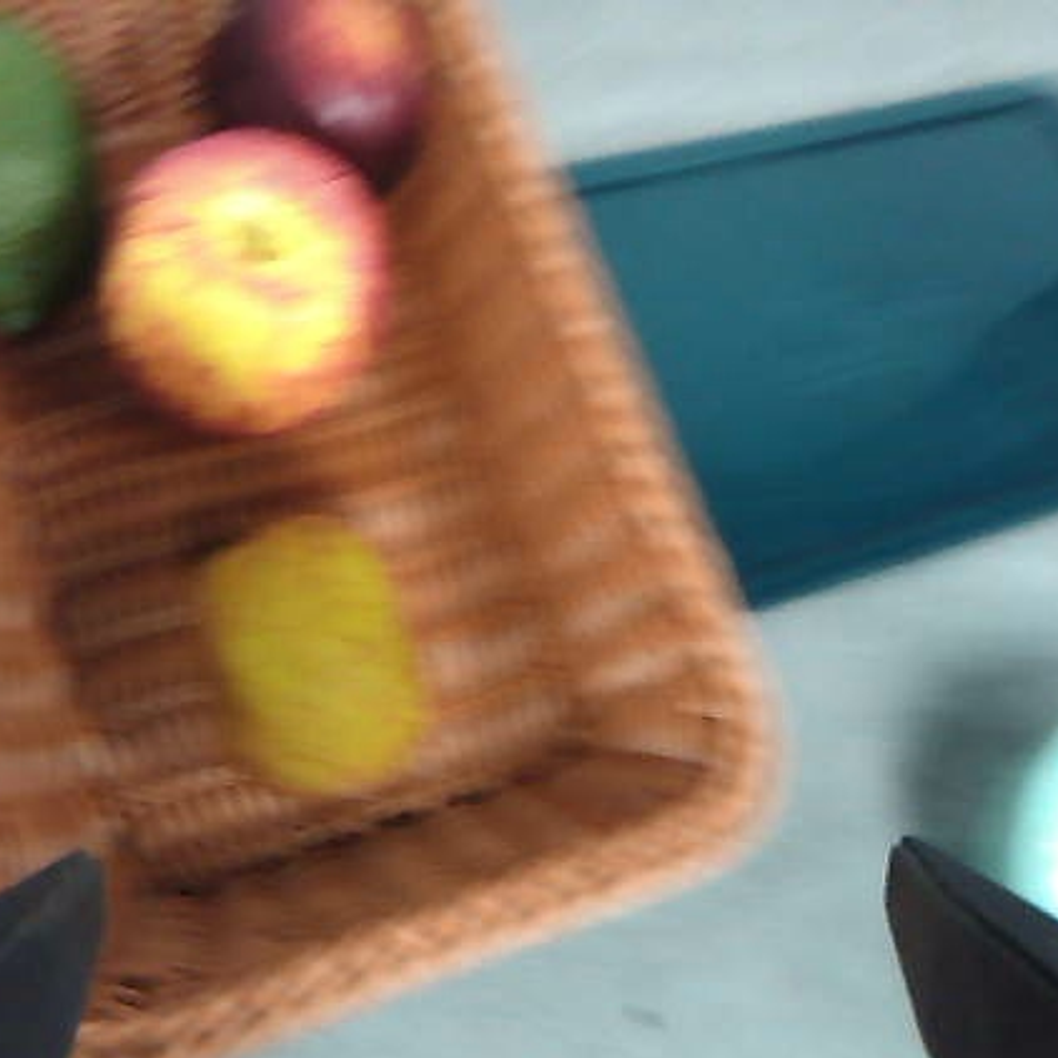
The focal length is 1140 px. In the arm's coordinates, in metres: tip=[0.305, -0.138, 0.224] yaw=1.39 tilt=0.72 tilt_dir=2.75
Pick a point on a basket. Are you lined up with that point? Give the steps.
Basket: pixel (21, 520)
Spot straight below the gripper: (395, 948)
Error right in the image ≈ -0.101 m
Error up in the image ≈ 0.114 m
Image right, in the arm's axes = (cos(yaw), sin(yaw)) = (cos(1.39), sin(1.39)) = (0.180, 0.984)
Image up, in the arm's axes = (-sin(yaw), cos(yaw)) = (-0.984, 0.180)
Move = error right × image right + error up × image up = -0.101 × (0.180, 0.984) + 0.114 × (-0.984, 0.180) = (-0.130, -0.079) m
Goal = tip + move = (0.305, -0.138) + (-0.130, -0.079) = (0.175, -0.217) m
Distance to move = √((-0.130)² + (-0.079)²) = 0.152 m
Lined up (within 0.02 m)? 0.152 ≥ 0.02, so no
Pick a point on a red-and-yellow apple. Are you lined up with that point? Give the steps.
Red-and-yellow apple: pixel (244, 274)
Spot straight below the gripper: (395, 948)
Error right in the image ≈ -0.042 m
Error up in the image ≈ 0.152 m
Image right, in the arm's axes = (cos(yaw), sin(yaw)) = (cos(1.39), sin(1.39)) = (0.180, 0.984)
Image up, in the arm's axes = (-sin(yaw), cos(yaw)) = (-0.984, 0.180)
Move = error right × image right + error up × image up = -0.042 × (0.180, 0.984) + 0.152 × (-0.984, 0.180) = (-0.157, -0.014) m
Goal = tip + move = (0.305, -0.138) + (-0.157, -0.014) = (0.148, -0.152) m
Distance to move = √((-0.157)² + (-0.014)²) = 0.158 m
Lined up (within 0.02 m)? 0.158 ≥ 0.02, so no
